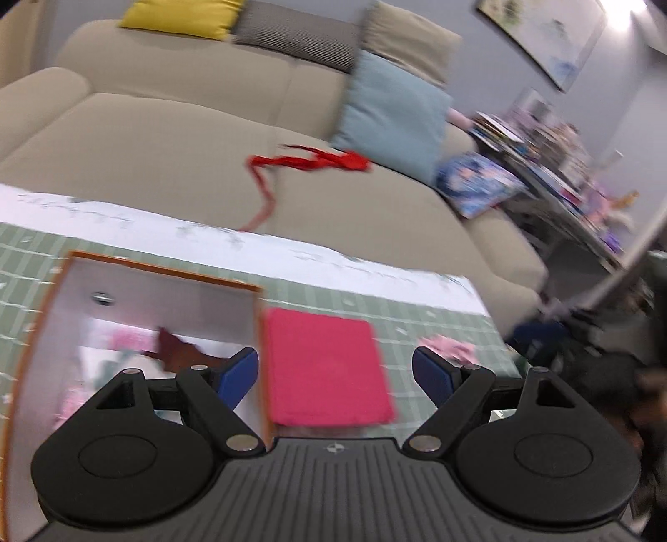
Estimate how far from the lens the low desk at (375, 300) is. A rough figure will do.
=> 56 centimetres
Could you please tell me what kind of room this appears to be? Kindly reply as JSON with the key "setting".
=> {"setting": "living room"}
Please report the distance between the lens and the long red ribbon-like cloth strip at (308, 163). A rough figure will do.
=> 77 centimetres
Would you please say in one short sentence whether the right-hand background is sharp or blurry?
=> The right-hand background looks blurry.
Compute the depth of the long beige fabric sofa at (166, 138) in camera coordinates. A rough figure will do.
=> 65 centimetres
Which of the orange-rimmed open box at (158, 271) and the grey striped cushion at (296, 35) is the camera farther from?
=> the grey striped cushion
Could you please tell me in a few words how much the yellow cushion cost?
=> Sorry, the photo can't show that.
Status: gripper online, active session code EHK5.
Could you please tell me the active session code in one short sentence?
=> The active session code is EHK5.
